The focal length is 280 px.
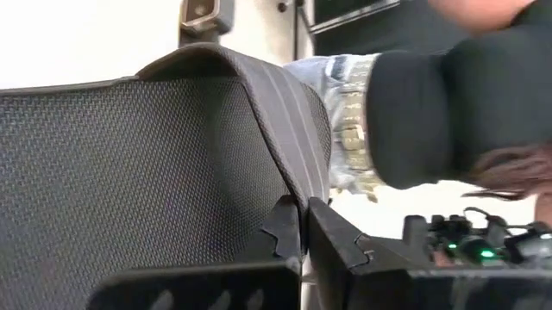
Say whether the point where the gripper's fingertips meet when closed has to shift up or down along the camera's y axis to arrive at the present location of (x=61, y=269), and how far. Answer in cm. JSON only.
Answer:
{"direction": "down", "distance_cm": 2.5}

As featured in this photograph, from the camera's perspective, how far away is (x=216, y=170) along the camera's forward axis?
0.138m

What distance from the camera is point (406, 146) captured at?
1.826 ft

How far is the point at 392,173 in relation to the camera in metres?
0.594

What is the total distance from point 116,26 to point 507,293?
11.17 inches

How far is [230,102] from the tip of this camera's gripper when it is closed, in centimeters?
6.6

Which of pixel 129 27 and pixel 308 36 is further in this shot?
pixel 308 36

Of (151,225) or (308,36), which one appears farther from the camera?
(308,36)

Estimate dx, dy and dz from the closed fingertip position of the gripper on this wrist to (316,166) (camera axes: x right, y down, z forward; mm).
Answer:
(8, -15, 19)

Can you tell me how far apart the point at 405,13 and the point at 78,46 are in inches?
99.37

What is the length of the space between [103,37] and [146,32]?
41 mm

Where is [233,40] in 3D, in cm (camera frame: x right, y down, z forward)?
(-27.8, -73.2, 171.8)

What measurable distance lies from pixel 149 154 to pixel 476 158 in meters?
0.572

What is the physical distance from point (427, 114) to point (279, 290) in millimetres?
577

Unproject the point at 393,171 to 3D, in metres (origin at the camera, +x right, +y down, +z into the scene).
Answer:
(0.245, 0.029, 0.590)

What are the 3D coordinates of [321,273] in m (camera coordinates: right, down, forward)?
(0.013, 0.034, 0.081)

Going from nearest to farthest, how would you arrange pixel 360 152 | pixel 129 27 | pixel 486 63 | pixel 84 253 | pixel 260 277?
pixel 260 277, pixel 84 253, pixel 129 27, pixel 486 63, pixel 360 152

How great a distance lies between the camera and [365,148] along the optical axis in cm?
59.2

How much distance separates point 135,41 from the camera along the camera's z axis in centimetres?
24.2

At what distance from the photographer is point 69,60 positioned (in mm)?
198

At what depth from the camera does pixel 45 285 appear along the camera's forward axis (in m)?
0.105

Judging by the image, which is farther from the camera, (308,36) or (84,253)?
(308,36)

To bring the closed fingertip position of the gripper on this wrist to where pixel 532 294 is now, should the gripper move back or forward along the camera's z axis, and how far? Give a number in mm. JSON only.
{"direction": "back", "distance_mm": 73}

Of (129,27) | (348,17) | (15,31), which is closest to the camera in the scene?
(15,31)

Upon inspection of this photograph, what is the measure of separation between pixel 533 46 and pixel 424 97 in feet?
0.576

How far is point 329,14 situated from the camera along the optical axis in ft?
8.685

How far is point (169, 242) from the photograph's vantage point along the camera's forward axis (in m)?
0.125
